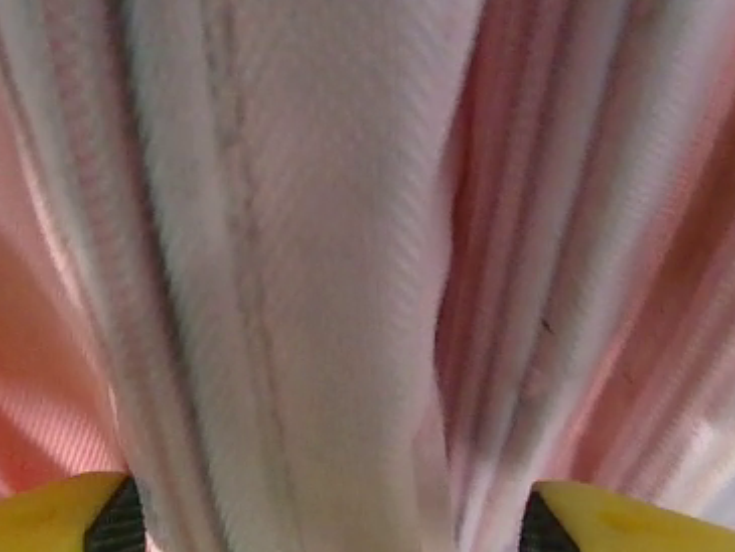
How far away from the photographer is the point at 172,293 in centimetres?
8.0

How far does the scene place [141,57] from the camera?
0.067m

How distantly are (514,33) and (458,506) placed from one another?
60 millimetres

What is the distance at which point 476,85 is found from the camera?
7.9 cm

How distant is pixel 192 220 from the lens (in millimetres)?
75

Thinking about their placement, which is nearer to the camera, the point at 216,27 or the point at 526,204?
the point at 216,27

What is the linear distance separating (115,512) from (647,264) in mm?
65

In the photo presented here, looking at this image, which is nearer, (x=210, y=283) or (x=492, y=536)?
(x=210, y=283)

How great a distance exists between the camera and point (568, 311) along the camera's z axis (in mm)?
90

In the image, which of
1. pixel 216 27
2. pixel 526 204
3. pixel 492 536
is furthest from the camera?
pixel 492 536

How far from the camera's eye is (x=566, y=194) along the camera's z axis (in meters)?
0.085

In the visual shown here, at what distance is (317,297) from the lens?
0.261 ft

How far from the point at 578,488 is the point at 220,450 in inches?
1.56

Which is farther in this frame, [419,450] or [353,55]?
[419,450]

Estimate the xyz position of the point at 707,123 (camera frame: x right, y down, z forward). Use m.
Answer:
(0.036, -0.016, 0.085)

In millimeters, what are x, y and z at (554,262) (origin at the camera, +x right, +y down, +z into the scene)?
(20, -2, 88)

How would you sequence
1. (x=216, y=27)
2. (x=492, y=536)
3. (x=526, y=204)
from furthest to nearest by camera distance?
(x=492, y=536)
(x=526, y=204)
(x=216, y=27)

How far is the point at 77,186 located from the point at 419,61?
34 millimetres

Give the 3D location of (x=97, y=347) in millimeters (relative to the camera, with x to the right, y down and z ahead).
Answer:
(-29, 8, 84)

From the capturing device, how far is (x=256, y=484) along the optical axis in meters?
0.091

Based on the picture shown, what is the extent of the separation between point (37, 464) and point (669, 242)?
0.263 ft

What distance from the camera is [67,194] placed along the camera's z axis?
73mm

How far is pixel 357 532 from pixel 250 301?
34 millimetres
